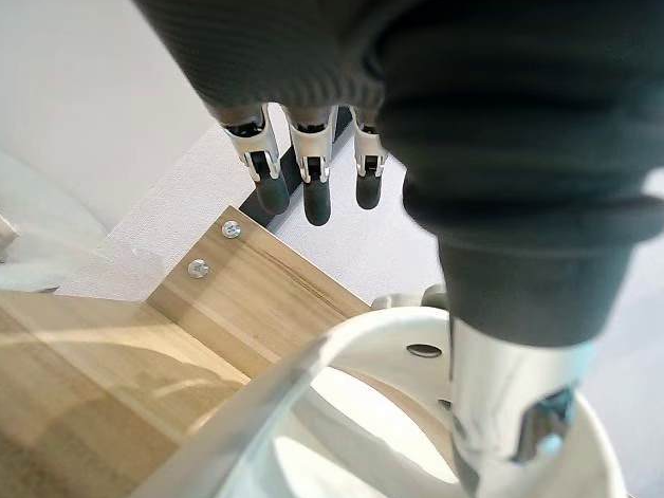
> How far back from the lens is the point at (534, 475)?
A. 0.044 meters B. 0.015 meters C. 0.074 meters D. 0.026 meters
C.
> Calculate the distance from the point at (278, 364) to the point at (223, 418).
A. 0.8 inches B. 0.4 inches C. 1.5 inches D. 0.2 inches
A.
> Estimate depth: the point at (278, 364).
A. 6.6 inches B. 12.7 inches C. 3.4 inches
C.
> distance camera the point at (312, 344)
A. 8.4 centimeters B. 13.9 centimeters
A.
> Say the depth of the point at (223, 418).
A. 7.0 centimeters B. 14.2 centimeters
A.
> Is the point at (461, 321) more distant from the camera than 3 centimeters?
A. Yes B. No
A.
